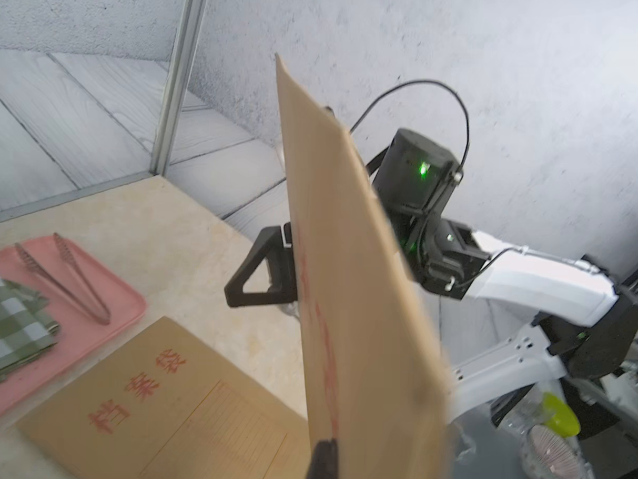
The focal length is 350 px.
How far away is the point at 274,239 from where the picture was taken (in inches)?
11.66

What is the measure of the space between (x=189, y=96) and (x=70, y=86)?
261mm

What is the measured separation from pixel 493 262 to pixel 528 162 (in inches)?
14.64

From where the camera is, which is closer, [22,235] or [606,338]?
[606,338]

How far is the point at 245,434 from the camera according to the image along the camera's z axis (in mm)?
521

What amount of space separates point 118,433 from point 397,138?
47.3cm

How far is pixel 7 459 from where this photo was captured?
0.39 metres

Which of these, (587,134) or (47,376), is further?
(587,134)

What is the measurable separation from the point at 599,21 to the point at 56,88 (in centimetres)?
89.6

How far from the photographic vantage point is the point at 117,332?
21.62 inches

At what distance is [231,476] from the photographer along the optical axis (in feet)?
1.54

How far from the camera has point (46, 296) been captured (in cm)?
53.9

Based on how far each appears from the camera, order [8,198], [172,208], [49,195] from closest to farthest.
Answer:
[8,198] < [49,195] < [172,208]

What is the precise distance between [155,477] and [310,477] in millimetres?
466

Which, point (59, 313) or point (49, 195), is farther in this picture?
point (49, 195)

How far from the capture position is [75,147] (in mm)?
711

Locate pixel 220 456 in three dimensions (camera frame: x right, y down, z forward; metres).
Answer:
(-0.135, 0.281, 0.483)

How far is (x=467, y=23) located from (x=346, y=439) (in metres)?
0.71

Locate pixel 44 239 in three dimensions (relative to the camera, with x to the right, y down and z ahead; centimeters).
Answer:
(-46.2, 0.2, 61.1)

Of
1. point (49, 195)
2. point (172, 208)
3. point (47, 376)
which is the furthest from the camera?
point (172, 208)

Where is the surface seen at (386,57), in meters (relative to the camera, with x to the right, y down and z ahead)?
(0.133, -0.324, 0.683)

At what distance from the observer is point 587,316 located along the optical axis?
1.321ft

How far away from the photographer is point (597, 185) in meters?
0.61
